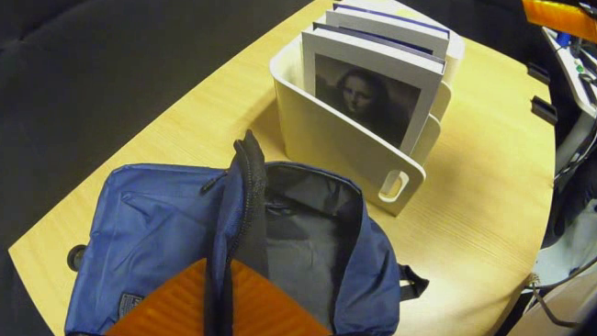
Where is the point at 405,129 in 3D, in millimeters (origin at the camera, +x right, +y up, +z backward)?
(128, 46, -327)

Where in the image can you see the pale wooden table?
(476,213)

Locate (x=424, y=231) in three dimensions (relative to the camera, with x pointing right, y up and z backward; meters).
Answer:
(0.198, -0.109, -0.410)

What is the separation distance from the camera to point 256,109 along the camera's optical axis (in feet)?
1.731

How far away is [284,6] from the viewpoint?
0.641 meters

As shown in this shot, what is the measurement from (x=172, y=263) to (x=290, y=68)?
1.059 feet

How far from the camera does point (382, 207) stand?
0.427 meters

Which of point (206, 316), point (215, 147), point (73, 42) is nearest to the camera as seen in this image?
point (206, 316)

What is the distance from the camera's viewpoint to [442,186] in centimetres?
45.3

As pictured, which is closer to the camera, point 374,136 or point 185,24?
point 374,136

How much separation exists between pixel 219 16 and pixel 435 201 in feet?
1.732

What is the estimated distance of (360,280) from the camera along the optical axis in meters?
0.333

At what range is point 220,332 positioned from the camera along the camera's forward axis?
0.083 m

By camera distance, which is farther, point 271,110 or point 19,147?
point 271,110

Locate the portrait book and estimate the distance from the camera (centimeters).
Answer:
[370,88], 31.6 centimeters

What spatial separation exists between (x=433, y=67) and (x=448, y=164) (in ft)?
0.909

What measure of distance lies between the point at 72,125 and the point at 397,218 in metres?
0.508

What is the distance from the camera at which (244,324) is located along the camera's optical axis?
0.295 ft

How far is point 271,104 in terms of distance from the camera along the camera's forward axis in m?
0.538
